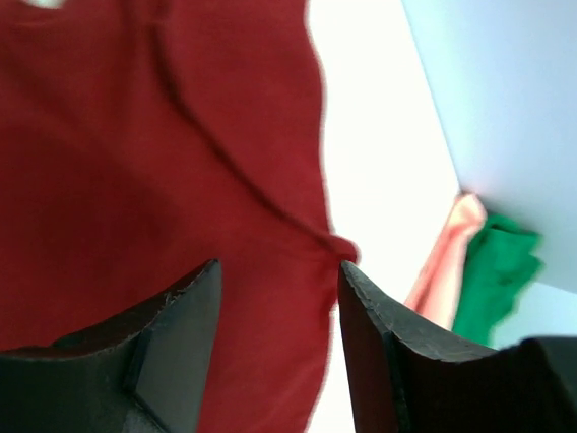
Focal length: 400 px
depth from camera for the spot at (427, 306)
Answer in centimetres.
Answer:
38.3 centimetres
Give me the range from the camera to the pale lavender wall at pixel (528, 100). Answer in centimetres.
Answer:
27.0 centimetres
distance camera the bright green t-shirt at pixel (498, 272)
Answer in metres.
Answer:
0.420 metres
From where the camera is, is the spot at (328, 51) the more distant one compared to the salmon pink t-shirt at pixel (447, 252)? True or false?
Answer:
False
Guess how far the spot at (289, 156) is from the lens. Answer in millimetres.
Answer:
201 millimetres
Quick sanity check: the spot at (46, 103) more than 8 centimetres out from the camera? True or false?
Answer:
True
